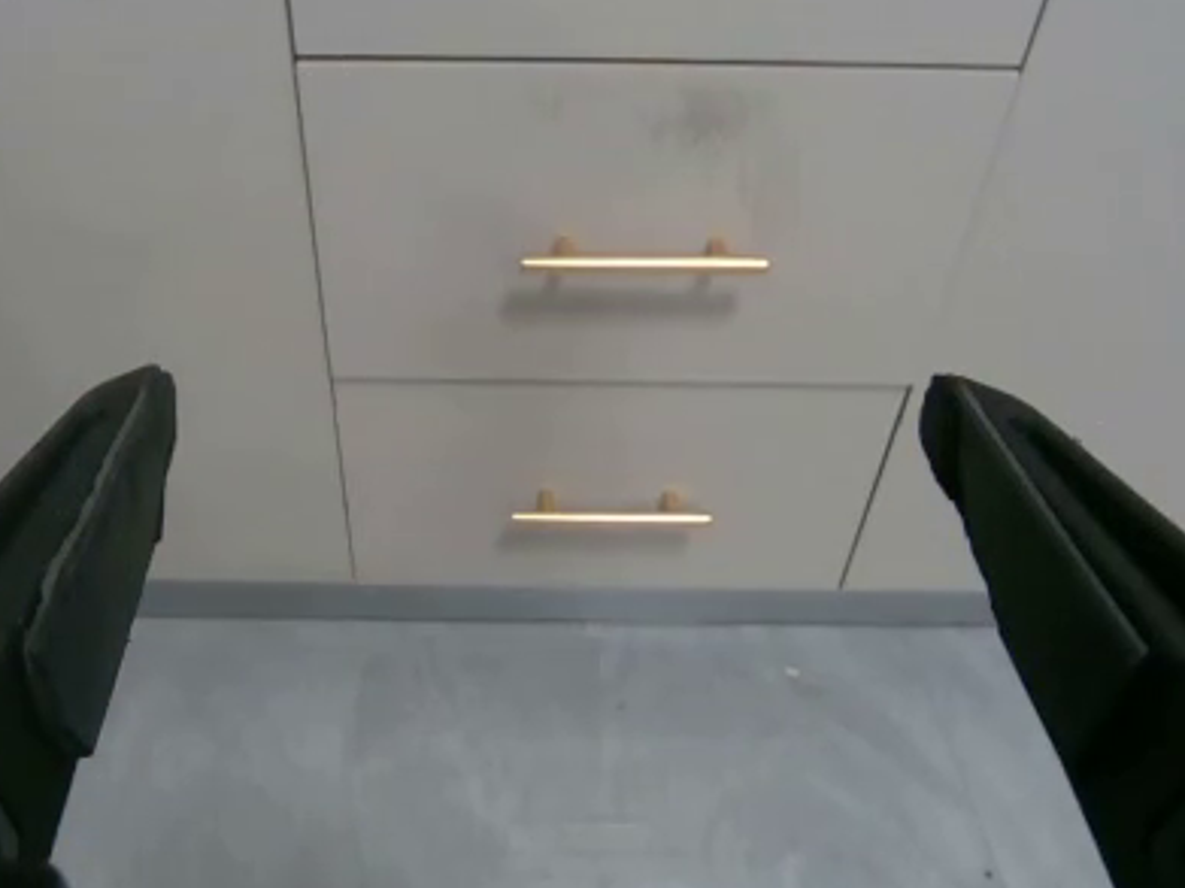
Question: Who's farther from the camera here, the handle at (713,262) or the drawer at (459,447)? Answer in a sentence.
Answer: Looking at the handle at (713,262) and the drawer at (459,447), the one further back is the drawer.

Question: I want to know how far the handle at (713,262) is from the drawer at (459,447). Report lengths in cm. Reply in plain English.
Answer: Straight-line distance, the handle at (713,262) to the drawer at (459,447): 23.1 cm.

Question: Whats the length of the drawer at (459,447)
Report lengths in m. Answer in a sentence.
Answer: The span of the drawer at (459,447) along its longest direction is 0.397 m.

